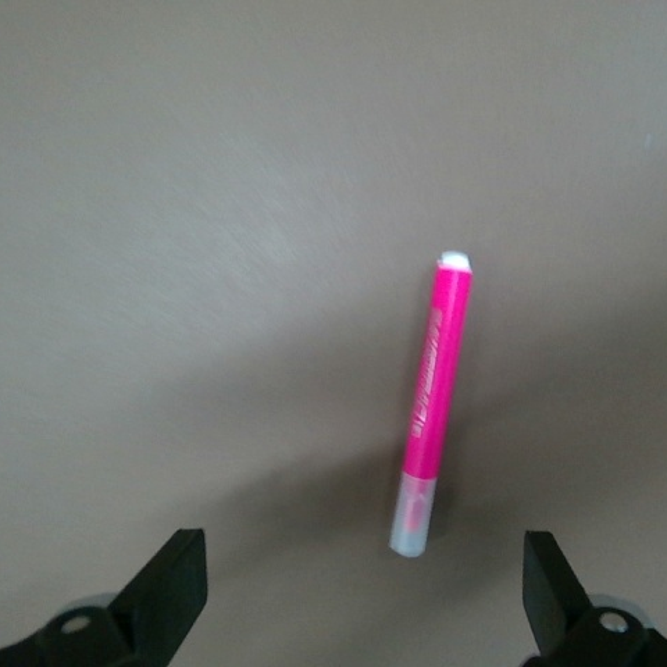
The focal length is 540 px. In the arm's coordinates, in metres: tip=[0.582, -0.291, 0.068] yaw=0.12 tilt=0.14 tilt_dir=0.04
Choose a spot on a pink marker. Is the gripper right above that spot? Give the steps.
Pink marker: at (453, 278)
Going straight down, the gripper lands at: (353, 462)
Gap right in the picture ≈ 0.043 m
Gap up in the picture ≈ 0.080 m
Picture right, in the arm's axes = (cos(yaw), sin(yaw)) = (cos(0.12), sin(0.12)) = (0.993, 0.120)
Picture up, in the arm's axes = (-sin(yaw), cos(yaw)) = (-0.120, 0.993)
Move = gap right × picture right + gap up × picture up = 0.043 × (0.993, 0.120) + 0.080 × (-0.120, 0.993) = (0.033, 0.085) m
Target = tip + move = (0.582, -0.291) + (0.033, 0.085) = (0.615, -0.206) m
Distance to move = √(0.033² + 0.085²) = 0.091 m
Lined up (within 0.02 m)? 0.091 ≥ 0.02, so no
